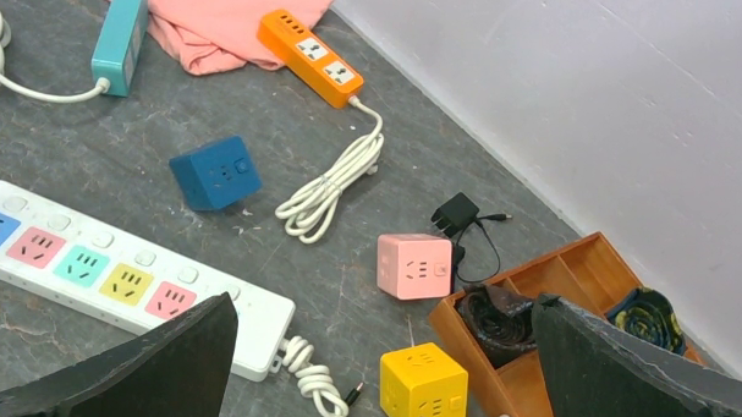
Question: To bring the blue cube at (214, 170) to the middle of the view, should the viewport pan left or right?
a: right
b: left
Answer: b

Question: If the image were flipped horizontally, which would be further left, the yellow cube at (423, 379) or the blue cube at (214, 170)?
a: the yellow cube
b: the blue cube
Answer: a

Question: If the gripper ignored the item closer to the image's top edge, which of the yellow cube at (423, 379) or the blue cube at (214, 170) would it pick?
a: the blue cube
b: the yellow cube
Answer: b

